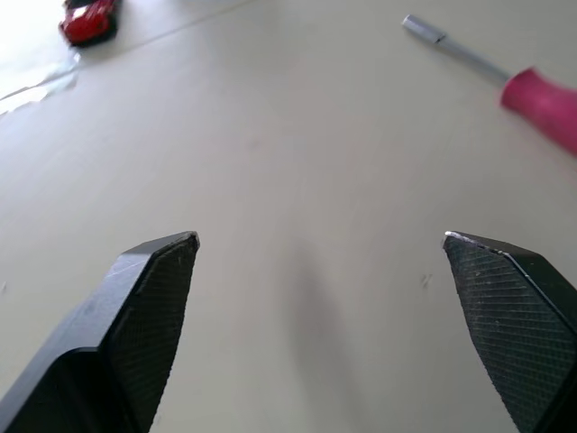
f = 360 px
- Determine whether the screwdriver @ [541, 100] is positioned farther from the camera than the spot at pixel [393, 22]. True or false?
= false
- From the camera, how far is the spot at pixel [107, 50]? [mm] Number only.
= 325
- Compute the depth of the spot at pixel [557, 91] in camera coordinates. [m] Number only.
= 0.171
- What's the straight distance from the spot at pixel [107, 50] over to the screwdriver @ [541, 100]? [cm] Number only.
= 34.2
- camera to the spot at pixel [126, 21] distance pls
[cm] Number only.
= 34.8
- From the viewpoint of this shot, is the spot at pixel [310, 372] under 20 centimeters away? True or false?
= true
